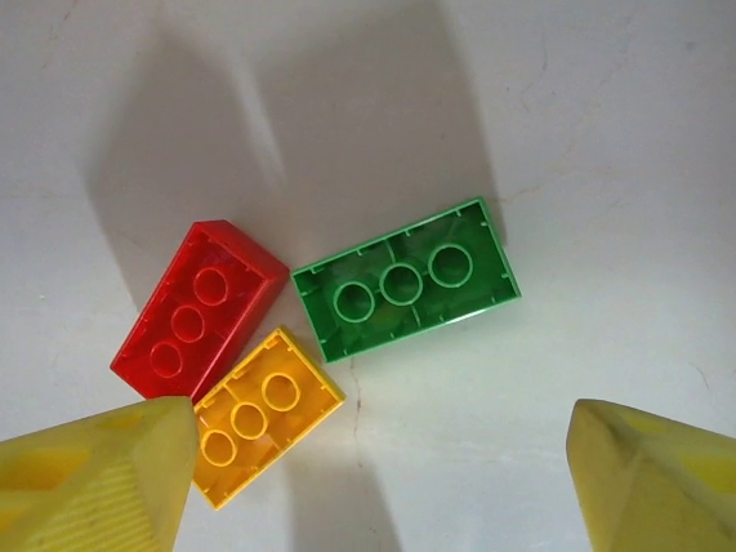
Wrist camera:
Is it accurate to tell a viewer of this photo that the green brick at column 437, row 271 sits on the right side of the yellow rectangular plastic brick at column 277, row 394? Yes
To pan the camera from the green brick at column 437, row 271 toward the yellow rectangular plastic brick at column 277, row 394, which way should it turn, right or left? Left
